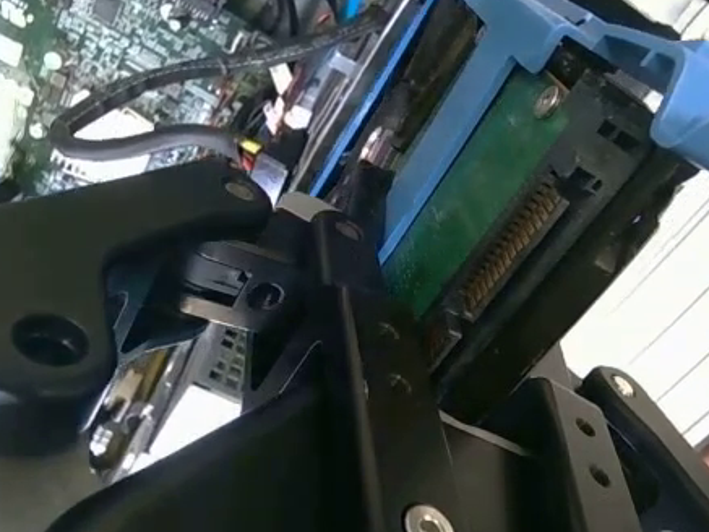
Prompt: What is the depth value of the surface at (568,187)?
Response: It's 10 cm away.

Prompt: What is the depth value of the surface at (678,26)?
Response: It's 16 cm away.

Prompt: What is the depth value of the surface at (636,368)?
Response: It's 43 cm away.

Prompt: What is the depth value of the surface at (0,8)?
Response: It's 31 cm away.

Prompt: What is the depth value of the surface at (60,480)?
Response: It's 7 cm away.

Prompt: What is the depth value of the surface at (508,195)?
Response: It's 11 cm away.

